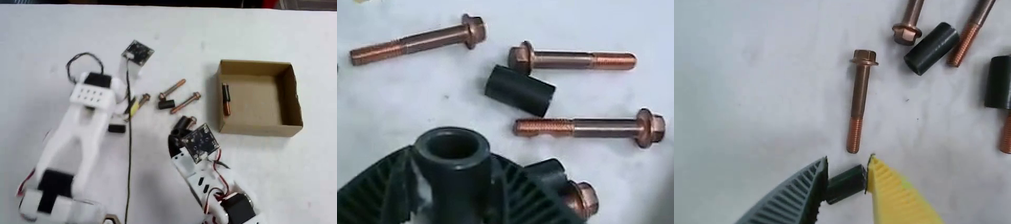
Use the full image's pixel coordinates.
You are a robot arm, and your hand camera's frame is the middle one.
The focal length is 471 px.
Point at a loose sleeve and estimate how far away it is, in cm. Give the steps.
Location: (520, 90)
Opposite edges: (487, 78), (550, 103)
Size in the image = sqrt((550 - 487)^2 + (103 - 78)^2) = 68 px
Actual size: about 3.3 cm
Depth = focal length * actual size / size in the image = 471 * 3.3 / 68 = 22.9 cm
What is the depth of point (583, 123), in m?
0.23
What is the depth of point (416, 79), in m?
0.25
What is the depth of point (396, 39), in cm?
26.3
